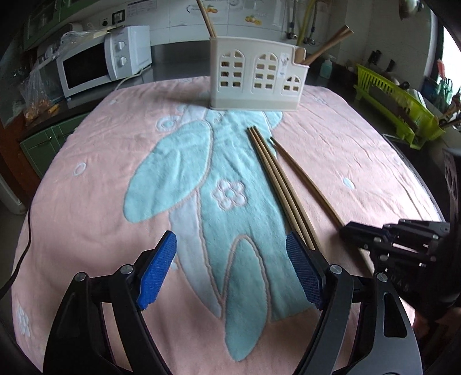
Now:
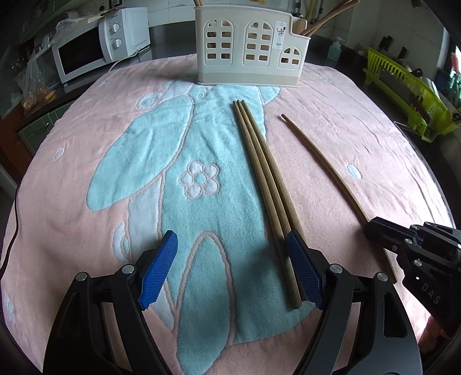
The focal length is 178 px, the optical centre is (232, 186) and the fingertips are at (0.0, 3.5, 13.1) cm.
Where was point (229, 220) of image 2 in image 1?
[258, 224]
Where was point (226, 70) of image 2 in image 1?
[237, 97]
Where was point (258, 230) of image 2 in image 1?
[280, 231]
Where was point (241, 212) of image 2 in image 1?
[266, 218]
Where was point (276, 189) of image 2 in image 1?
[292, 199]
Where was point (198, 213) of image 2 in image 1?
[233, 220]
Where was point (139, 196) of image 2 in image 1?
[179, 208]
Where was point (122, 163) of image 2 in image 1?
[156, 179]
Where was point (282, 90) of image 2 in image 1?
[285, 115]
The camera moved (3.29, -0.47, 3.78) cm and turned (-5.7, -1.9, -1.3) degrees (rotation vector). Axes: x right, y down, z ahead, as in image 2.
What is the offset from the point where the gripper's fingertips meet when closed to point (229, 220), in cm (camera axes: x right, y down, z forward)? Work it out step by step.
Match in image 1: (258, 224)
Lens distortion: small
With the camera's turn undone = (258, 224) rotated by (5.7, 1.9, 1.3) degrees = (263, 207)
Disparity in x = 263 - 229 = 34 px
Pixels from centre = 263 - 232 = 31 px
Depth = (focal length * move right - pixels from centre * move ahead) / disparity = (178 * 3.29 - 31 * 3.78) / 34 = (585.62 - 117.18) / 34 = 468.44 / 34 = 13.8 cm
Right of the camera = (x - centre x) * depth / focal length = (229 - 232) * 13.8 / 178 = -0.2 cm
Down from the camera = (y - centre y) * depth / focal length = (220 - 186) * 13.8 / 178 = 2.6 cm
From the fingertips = (right, down, depth) - fingertips = (-0.2, 2.6, 13.8) - (0.0, 3.5, 13.1) = (-0.2, -0.9, 0.7) cm
If I closed now, would that point be between the fingertips? maybe
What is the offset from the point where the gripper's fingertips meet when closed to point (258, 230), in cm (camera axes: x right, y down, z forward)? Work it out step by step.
Match in image 1: (280, 231)
Lens distortion: too large to triangulate
Estimated depth ~ 13.2 cm
Right of the camera ~ 2.0 cm
Down from the camera ~ 3.4 cm
From the fingertips = (right, down, depth) - fingertips = (2.0, 3.4, 13.2) - (0.0, 3.5, 13.1) = (2.0, -0.1, 0.1) cm
If I closed now, would that point be between the fingertips? yes
